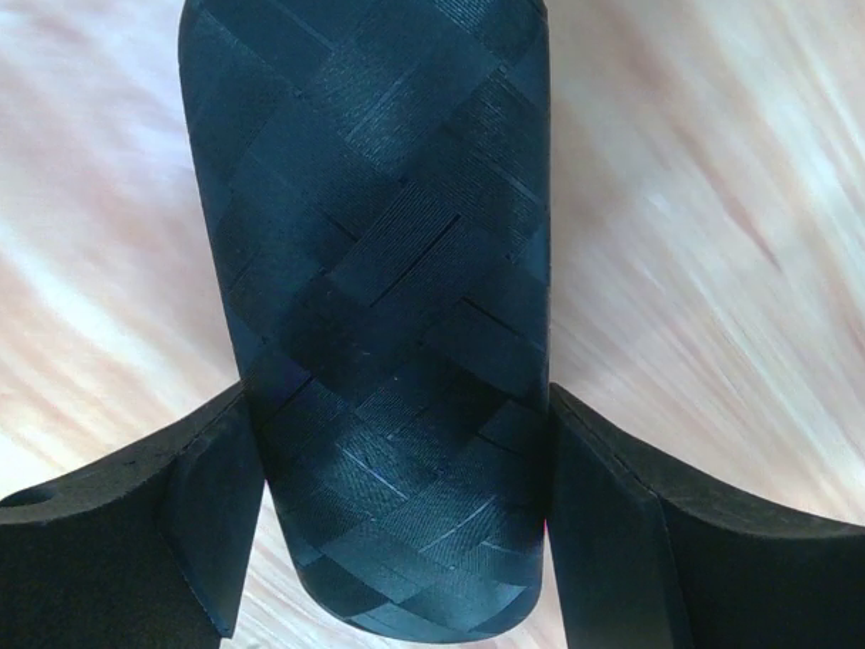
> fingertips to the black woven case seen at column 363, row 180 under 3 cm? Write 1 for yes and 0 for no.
0
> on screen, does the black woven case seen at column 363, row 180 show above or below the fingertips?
above
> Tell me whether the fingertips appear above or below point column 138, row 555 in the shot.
above
